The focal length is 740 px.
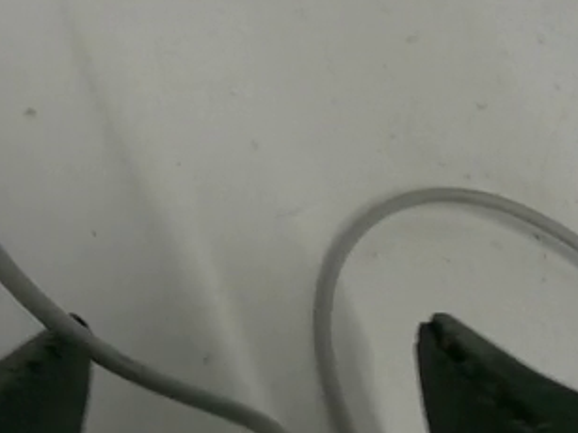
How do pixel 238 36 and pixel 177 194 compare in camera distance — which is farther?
pixel 238 36

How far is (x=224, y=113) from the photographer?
21.5 cm

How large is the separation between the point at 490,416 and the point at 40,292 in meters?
0.122

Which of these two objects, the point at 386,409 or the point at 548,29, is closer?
the point at 386,409

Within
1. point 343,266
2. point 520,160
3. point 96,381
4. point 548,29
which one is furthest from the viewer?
point 548,29

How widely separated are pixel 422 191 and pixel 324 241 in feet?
0.109

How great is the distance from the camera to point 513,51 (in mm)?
240

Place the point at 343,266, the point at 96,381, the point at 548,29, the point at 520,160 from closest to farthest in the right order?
the point at 96,381 < the point at 343,266 < the point at 520,160 < the point at 548,29

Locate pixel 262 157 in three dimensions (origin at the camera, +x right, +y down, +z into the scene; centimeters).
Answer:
(-0.8, -1.7, 21.1)

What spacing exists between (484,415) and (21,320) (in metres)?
0.122

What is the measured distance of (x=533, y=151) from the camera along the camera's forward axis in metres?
0.226

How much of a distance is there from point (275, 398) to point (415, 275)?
51mm

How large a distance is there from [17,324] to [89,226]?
0.102ft

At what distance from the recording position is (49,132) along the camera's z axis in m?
0.204

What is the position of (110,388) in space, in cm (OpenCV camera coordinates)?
(-4.4, 4.2, 17.9)

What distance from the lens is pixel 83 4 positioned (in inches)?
8.76

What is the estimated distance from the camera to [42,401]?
112mm

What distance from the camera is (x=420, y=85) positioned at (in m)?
0.229

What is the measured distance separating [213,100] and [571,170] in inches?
4.30

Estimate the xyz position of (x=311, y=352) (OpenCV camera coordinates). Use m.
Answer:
(0.006, 0.035, 0.191)

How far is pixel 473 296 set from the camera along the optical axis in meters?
0.204

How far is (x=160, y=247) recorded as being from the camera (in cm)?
19.6

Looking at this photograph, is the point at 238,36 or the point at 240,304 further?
the point at 238,36
